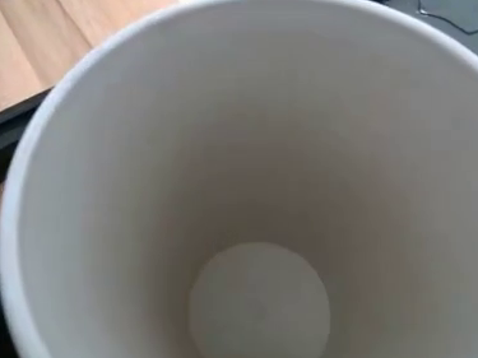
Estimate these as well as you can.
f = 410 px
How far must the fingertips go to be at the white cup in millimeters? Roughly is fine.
approximately 20 mm
